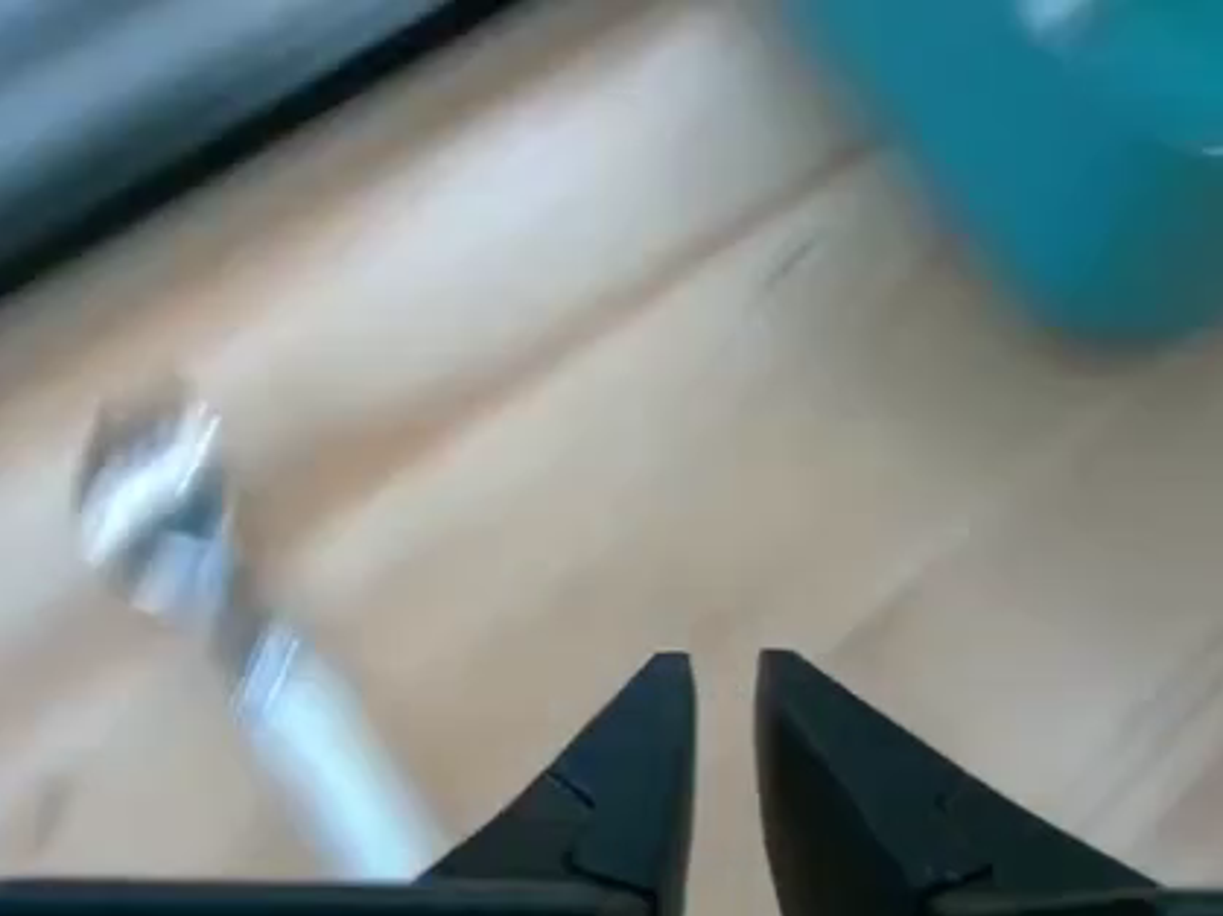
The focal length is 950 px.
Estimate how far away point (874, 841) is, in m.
0.07
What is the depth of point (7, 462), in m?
0.22
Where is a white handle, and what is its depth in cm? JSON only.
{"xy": [322, 748], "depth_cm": 18.8}
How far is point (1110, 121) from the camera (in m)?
0.15
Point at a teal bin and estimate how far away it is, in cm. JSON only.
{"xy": [1177, 150], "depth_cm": 14.3}
